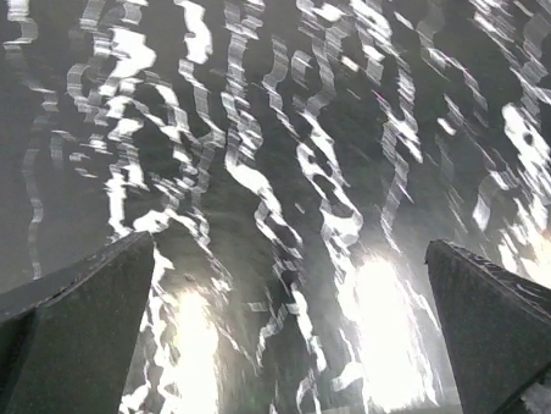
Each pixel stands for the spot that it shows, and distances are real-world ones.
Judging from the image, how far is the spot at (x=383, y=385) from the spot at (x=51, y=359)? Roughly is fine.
29 cm
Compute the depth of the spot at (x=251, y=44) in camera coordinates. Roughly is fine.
38 cm
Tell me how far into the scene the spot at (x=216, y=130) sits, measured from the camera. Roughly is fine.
37 cm
